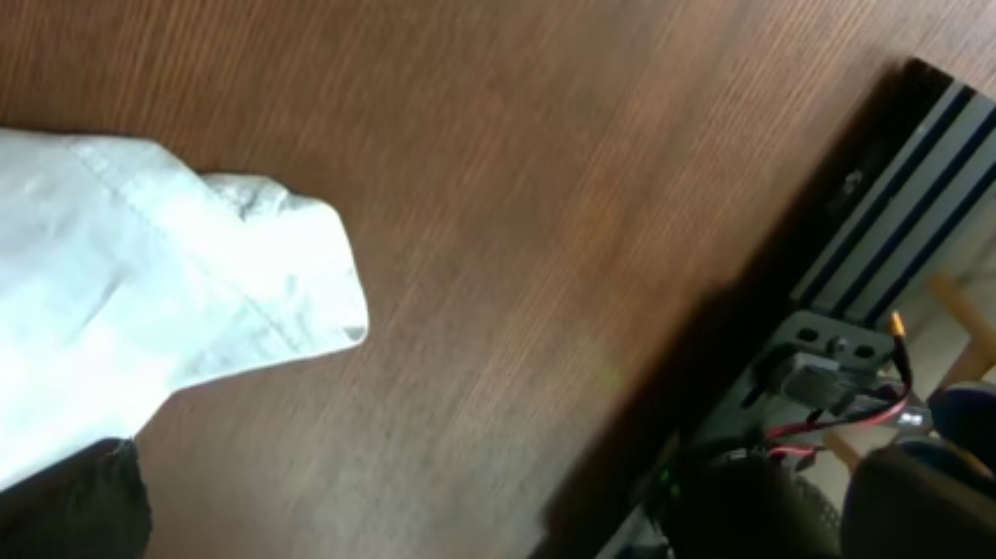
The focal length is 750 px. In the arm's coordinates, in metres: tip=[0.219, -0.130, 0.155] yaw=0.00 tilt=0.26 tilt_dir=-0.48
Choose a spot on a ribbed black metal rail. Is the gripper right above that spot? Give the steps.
Ribbed black metal rail: pixel (930, 190)
Going straight down, the gripper lands at: (374, 48)
Offset right in the picture ~ 0.208 m
Offset up in the picture ~ -0.066 m
Picture right, in the arm's axes = (cos(yaw), sin(yaw)) = (cos(0.00), sin(0.00)) = (1.000, 0.000)
Picture up, in the arm's axes = (-sin(yaw), cos(yaw)) = (0.000, 1.000)
Move = offset right * picture right + offset up * picture up = 0.208 * (1.000, 0.000) + (-0.066) * (0.000, 1.000) = (0.208, -0.066) m
Target = tip + move = (0.219, -0.130) + (0.208, -0.066) = (0.427, -0.196) m
Length of the move = sqrt(0.208**2 + (-0.066)**2) = 0.218 m
Lined up (within 0.02 m)? 0.218 >= 0.02, so no
